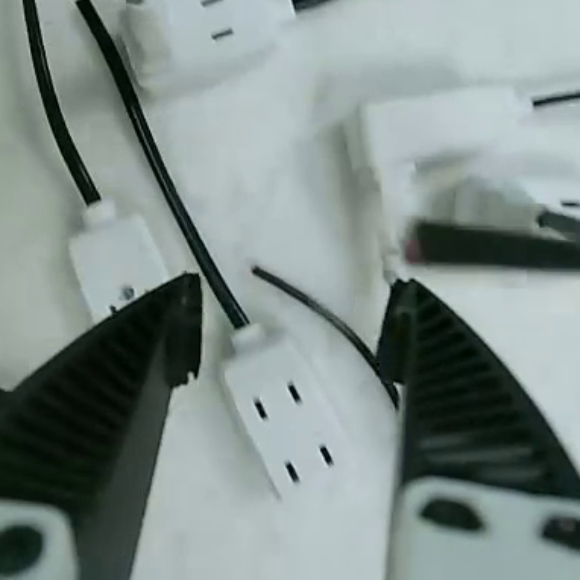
Next: overall length of the plug at pixel (284, 412).
Options: 10 centimetres | 6 centimetres
6 centimetres

Wider than 1 centimetre? I mean the plug at pixel (284, 412).
Options: Yes | No
Yes

